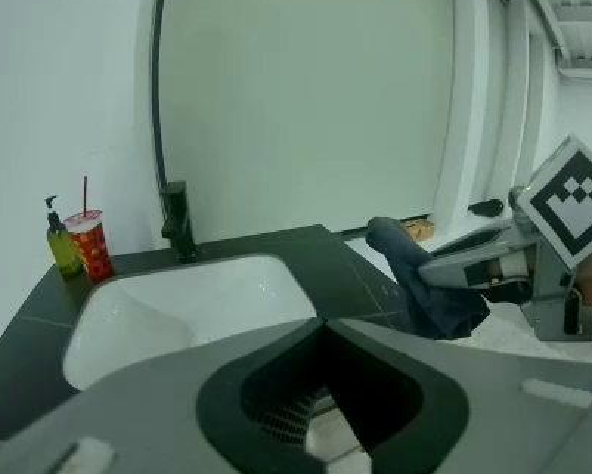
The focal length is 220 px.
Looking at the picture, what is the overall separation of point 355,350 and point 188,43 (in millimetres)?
884

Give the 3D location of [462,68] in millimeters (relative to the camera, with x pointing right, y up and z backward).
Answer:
(950, 958, -852)

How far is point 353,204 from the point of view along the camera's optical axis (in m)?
1.058

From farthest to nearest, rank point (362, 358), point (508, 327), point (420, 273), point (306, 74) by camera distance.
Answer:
1. point (508, 327)
2. point (306, 74)
3. point (420, 273)
4. point (362, 358)

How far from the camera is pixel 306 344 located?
0.094 metres

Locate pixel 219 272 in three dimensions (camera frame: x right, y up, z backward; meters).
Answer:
(-0.173, -0.081, -0.494)

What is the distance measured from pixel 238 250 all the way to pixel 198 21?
0.745 m

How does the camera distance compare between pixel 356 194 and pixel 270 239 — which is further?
pixel 356 194

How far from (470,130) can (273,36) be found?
3.804ft

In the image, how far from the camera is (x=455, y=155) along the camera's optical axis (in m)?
1.080

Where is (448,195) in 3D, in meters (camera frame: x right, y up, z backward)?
(0.953, 0.246, -1.191)

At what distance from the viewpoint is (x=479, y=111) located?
936 millimetres

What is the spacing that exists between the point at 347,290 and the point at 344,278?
35mm

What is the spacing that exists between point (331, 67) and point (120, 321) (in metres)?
1.028

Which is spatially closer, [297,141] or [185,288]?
[185,288]

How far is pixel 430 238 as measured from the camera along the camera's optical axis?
1232 millimetres

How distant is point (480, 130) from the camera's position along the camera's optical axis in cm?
100.0

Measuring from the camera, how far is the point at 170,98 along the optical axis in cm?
59.6

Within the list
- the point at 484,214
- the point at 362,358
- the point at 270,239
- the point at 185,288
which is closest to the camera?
the point at 362,358

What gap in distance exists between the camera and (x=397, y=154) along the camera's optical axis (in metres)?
1.025

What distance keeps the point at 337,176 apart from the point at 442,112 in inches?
31.53

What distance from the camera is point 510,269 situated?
0.136 m

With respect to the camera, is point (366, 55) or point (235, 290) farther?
point (366, 55)
